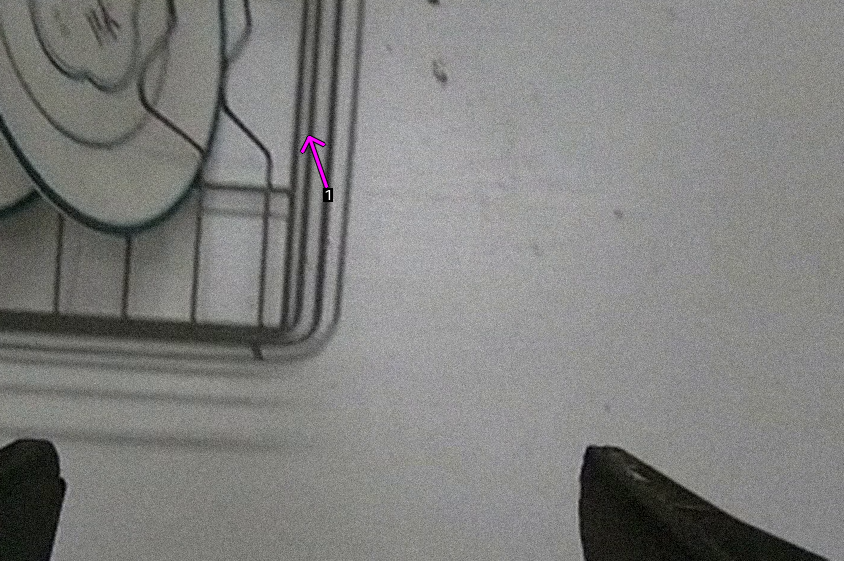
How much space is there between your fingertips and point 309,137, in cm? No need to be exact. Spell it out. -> thirty-two centimetres
